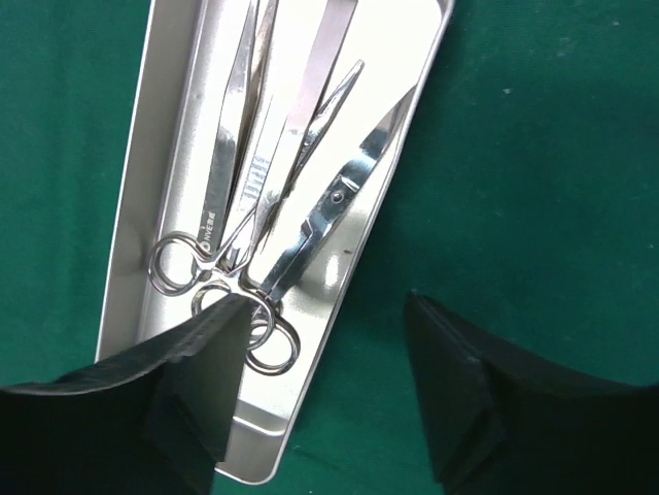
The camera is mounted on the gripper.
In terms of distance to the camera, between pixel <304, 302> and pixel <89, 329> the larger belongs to pixel <89, 329>.
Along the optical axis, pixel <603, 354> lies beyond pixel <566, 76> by 2.1 cm.
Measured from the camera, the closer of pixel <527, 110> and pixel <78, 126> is pixel <527, 110>.
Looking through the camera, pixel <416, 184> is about 15.0 cm away.
